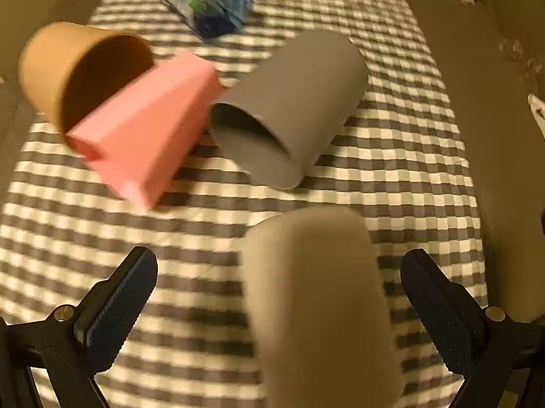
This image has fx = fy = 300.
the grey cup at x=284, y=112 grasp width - 6cm
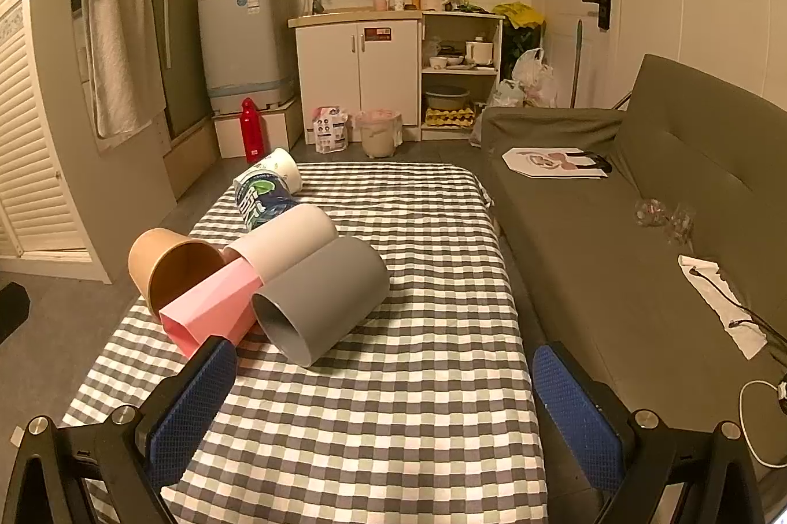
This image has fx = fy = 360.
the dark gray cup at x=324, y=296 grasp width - 7cm
